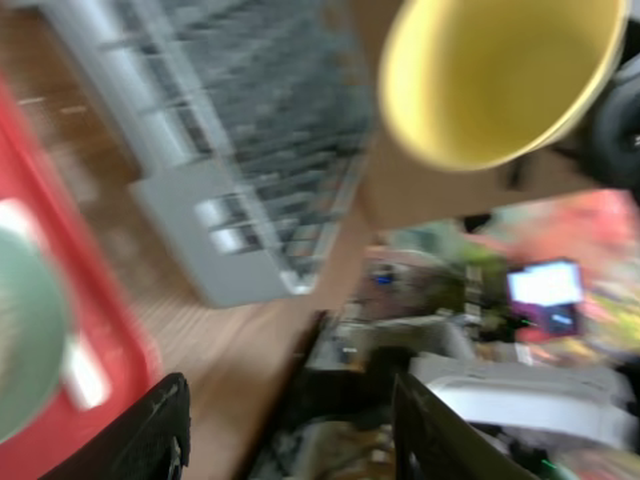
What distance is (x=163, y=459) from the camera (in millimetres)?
76

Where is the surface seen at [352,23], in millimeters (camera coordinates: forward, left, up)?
(744, -55, 372)

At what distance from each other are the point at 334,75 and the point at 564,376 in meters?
0.53

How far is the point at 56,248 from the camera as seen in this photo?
0.30 metres

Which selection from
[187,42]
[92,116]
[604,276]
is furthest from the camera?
[604,276]

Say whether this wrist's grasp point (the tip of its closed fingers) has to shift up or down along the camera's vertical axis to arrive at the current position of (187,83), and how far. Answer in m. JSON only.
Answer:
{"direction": "up", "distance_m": 0.149}

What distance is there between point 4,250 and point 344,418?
0.40 m

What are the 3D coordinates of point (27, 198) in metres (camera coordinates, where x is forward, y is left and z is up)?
(0.283, 0.201, 0.029)

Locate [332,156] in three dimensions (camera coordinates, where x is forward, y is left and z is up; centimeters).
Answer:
(62.5, -1.7, 12.0)

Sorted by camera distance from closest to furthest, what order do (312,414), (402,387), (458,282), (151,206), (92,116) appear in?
(402,387) < (92,116) < (151,206) < (312,414) < (458,282)

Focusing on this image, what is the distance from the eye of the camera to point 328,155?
620 millimetres

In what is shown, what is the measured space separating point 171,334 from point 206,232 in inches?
3.89

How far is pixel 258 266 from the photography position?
1.315 feet

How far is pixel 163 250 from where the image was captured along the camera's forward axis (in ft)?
1.30

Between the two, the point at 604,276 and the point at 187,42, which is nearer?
the point at 187,42

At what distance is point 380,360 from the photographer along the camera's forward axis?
0.51 meters

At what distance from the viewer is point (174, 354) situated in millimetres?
388

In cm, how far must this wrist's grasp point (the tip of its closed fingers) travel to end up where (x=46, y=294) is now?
22.2

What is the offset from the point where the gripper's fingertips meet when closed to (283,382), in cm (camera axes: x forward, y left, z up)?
(45.2, 4.1, -14.6)

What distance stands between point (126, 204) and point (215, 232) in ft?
0.26

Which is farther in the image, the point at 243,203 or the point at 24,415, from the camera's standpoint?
the point at 243,203

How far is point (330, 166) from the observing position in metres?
0.60

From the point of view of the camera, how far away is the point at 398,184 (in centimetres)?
90.9

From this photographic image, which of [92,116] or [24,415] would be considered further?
[92,116]

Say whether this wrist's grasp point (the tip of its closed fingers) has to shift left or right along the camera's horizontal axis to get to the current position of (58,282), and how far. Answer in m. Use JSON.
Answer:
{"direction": "left", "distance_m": 0.151}

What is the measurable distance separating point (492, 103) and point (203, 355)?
336mm

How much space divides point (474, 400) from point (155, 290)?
33.5 centimetres
